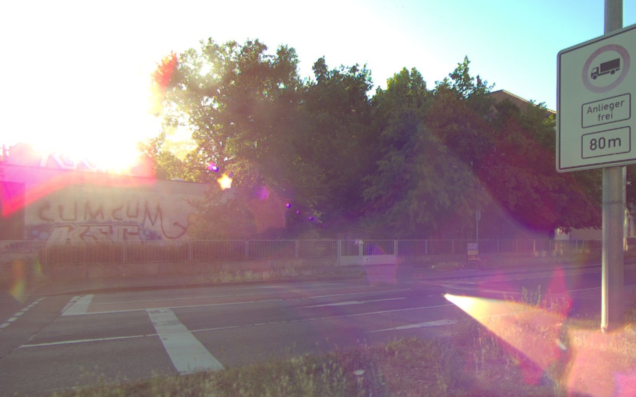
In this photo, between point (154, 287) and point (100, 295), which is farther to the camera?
point (154, 287)

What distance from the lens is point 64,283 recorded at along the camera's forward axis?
14.5m

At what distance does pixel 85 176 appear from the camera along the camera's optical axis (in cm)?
2636

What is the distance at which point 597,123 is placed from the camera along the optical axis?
5.54 meters

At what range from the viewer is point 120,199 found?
2760cm

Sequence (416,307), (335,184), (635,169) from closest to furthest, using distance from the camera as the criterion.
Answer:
(416,307), (335,184), (635,169)

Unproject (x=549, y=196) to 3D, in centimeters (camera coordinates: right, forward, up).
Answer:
(1572, 2960, 16)

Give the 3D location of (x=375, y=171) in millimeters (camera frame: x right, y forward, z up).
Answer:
(3509, 27328, 1566)

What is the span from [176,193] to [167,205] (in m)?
1.01

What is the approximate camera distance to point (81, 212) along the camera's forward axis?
26.1 metres

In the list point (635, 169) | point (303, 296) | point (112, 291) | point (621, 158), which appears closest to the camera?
point (621, 158)

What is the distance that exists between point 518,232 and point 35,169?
113 ft

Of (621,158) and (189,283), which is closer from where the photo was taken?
(621,158)

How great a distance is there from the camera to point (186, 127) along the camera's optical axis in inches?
1771

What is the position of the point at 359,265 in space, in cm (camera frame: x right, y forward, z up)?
(199, 2095, -305)

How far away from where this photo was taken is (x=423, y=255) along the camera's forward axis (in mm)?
25520

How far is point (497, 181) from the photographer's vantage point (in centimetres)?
2701

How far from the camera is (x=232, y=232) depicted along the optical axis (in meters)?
19.4

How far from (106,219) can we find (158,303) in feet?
61.4

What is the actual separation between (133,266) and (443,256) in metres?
17.4

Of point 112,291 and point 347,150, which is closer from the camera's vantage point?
point 112,291

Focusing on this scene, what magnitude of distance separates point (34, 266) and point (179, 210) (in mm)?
14824

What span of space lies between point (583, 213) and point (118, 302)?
34306 mm
